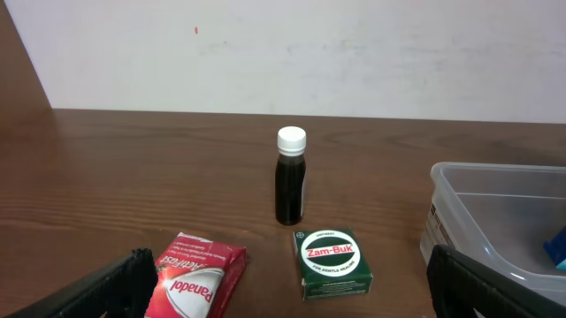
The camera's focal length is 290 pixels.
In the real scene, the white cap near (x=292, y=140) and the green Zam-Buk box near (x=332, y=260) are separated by 12.0 centimetres, point to point.
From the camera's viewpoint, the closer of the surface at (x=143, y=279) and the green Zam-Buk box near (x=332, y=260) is the surface at (x=143, y=279).
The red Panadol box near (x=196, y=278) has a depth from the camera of 23.8 centimetres.
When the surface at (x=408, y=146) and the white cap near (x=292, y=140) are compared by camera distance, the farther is the surface at (x=408, y=146).
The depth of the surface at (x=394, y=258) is 30.4 centimetres.
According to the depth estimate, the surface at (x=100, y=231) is 33.2 centimetres from the camera.
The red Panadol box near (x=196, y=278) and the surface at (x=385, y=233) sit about 21.3 centimetres from each other.
